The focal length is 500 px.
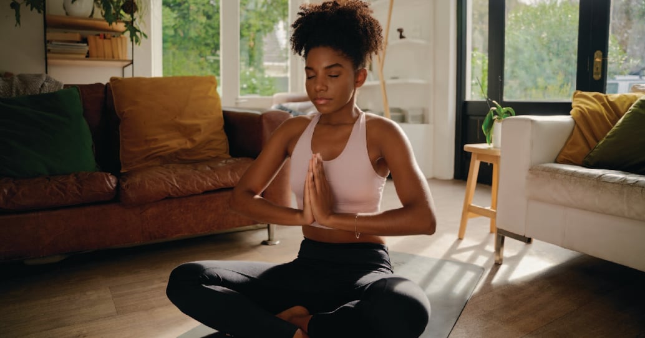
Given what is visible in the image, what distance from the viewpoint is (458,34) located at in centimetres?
468

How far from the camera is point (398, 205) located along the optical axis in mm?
3557

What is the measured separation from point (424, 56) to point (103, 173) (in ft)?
11.7

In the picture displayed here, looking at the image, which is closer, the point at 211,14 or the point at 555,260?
the point at 555,260

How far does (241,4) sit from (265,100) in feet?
3.41

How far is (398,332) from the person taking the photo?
3.47 feet

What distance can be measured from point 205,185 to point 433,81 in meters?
3.12

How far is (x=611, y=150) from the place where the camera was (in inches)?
85.7

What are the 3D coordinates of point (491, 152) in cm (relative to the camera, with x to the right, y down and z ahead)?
(89, -9, 262)

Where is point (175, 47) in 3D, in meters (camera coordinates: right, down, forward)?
(-1.50, -1.24, 5.07)

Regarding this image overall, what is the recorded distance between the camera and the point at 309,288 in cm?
123

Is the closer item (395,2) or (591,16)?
(591,16)

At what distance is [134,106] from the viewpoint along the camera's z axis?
2.73m

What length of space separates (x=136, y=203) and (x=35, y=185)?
411 millimetres

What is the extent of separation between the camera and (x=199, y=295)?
1172 millimetres

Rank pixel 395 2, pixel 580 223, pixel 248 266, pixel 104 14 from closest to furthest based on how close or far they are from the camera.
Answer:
pixel 248 266
pixel 580 223
pixel 104 14
pixel 395 2

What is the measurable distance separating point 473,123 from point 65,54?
3.66m

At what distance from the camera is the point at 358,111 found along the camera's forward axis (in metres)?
1.43

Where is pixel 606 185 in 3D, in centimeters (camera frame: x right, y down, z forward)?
(110, 6, 192)

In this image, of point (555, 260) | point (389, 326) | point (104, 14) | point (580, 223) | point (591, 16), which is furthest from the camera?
point (104, 14)

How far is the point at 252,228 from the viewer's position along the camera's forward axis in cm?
290

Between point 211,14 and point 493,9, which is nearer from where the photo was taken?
point 493,9

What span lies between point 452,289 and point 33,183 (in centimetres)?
181
